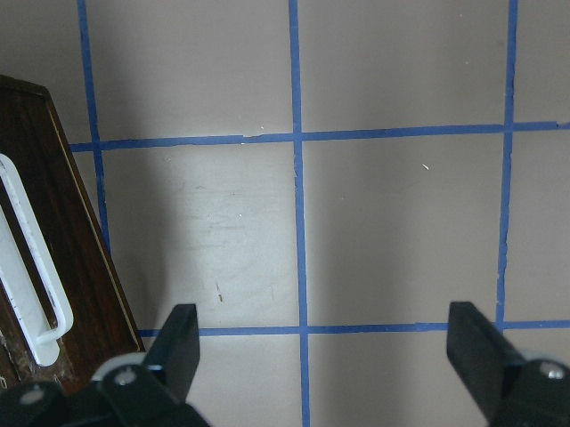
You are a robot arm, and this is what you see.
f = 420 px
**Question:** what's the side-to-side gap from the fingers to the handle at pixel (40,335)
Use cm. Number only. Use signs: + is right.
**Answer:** -22.9

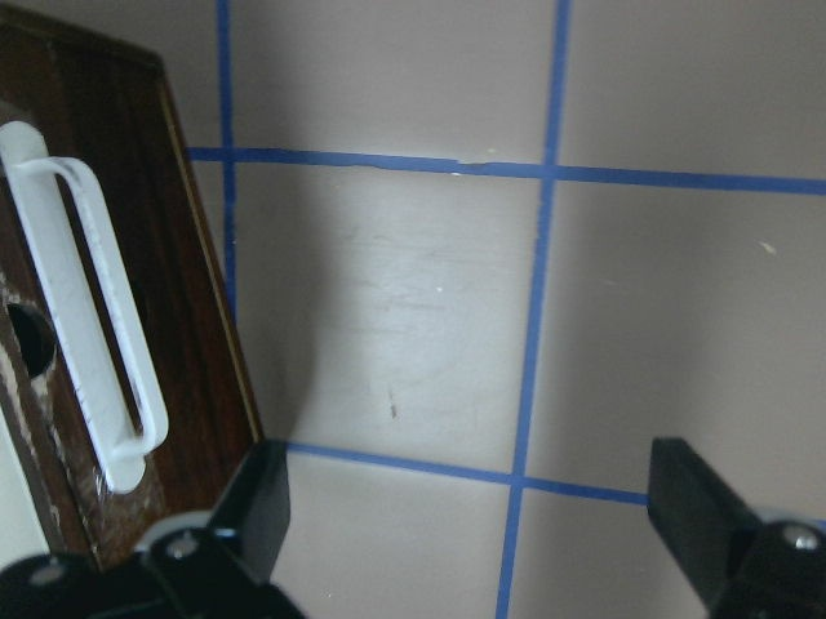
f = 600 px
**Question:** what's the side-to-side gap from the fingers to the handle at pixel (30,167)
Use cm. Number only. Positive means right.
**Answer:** -21.1

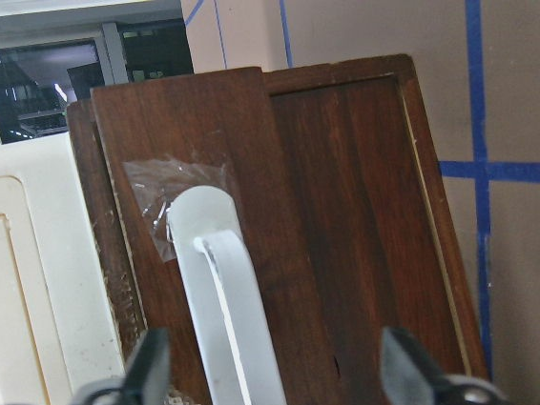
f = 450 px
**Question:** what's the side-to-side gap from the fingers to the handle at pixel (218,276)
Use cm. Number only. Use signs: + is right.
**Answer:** -2.0

